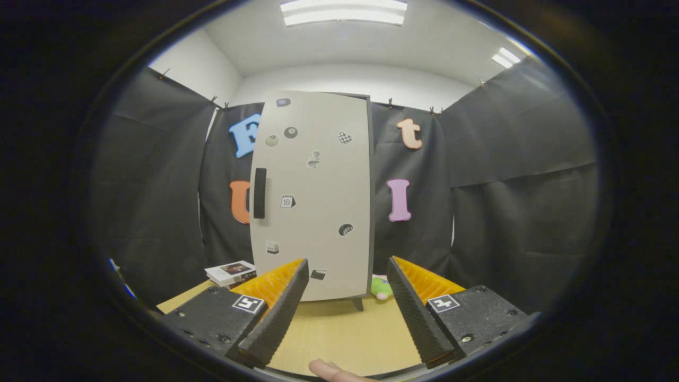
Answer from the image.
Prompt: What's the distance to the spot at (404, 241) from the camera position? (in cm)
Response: 105.9 centimeters

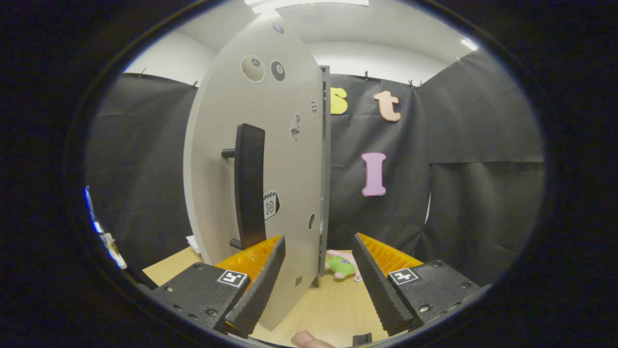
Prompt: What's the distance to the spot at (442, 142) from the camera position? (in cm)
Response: 72.0 centimeters

